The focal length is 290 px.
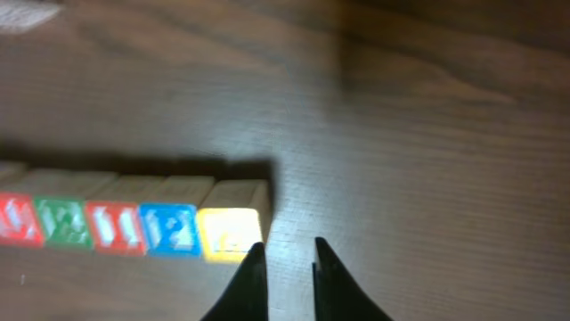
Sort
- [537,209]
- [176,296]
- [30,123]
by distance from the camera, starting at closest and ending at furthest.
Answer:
[537,209]
[30,123]
[176,296]

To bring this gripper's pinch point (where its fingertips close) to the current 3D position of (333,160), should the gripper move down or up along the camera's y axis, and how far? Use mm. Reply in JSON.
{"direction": "up", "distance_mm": 34}

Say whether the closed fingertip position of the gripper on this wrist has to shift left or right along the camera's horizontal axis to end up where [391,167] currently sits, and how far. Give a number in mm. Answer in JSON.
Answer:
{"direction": "right", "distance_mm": 56}

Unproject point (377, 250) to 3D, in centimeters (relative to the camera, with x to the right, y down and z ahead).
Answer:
(5.5, 5.3, 16.8)

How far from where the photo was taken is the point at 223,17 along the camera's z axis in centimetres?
13.1

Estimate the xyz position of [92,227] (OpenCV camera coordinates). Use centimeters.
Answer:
(-9.9, 3.6, 14.9)

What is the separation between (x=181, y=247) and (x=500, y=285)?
0.181 metres

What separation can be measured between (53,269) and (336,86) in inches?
9.41

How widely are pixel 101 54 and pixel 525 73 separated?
199 millimetres

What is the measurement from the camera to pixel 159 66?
144 millimetres

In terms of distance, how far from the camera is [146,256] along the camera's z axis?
194 millimetres

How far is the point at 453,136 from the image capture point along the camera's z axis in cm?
13.8

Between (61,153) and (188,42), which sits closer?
(188,42)

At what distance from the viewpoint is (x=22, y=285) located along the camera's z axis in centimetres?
22.3

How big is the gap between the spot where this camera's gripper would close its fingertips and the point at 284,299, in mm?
113

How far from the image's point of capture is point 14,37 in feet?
0.485

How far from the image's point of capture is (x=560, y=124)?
0.426ft

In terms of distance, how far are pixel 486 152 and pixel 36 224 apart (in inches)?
9.22

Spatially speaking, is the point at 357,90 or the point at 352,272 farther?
the point at 352,272

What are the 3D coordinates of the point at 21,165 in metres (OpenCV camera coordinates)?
(-0.159, 0.004, 0.175)

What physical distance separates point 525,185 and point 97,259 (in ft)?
0.866

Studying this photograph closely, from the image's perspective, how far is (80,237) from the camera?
15.3 centimetres

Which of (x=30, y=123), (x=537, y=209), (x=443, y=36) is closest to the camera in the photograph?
(x=443, y=36)

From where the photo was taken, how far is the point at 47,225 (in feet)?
0.501

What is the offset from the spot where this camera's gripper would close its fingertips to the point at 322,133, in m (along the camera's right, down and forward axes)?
(0.021, -0.048, 0.051)

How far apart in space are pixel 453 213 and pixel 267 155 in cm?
10.4
